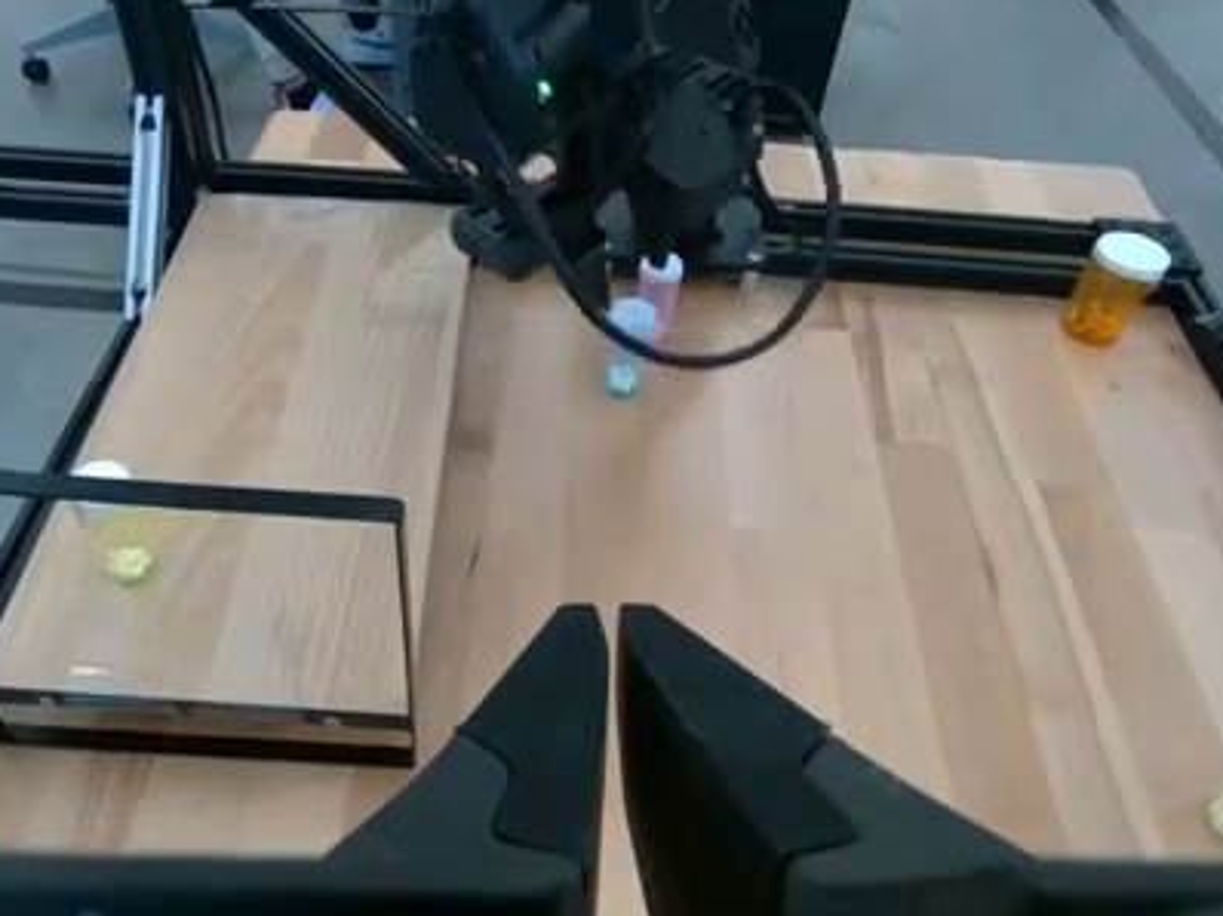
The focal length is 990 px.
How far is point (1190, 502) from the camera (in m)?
0.60
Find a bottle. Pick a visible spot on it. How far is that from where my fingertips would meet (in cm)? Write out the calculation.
Where the fingertips would meet: at (606, 656), depth ≈ 10.9 cm
Bottle: at (1126, 272), depth ≈ 65.3 cm
Forward = object depth − fingertip depth = 65.3 − 10.9 = 54.4 cm
Right of the fingertips ≈ 40.1 cm
Down from the fingertips ≈ -16.3 cm
Distance = √(forward² + right² + down²) = √(54.4² + 40.1² + (-16.3)²) = 69.5 cm
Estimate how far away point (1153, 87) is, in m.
3.01
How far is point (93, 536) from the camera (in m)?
0.50
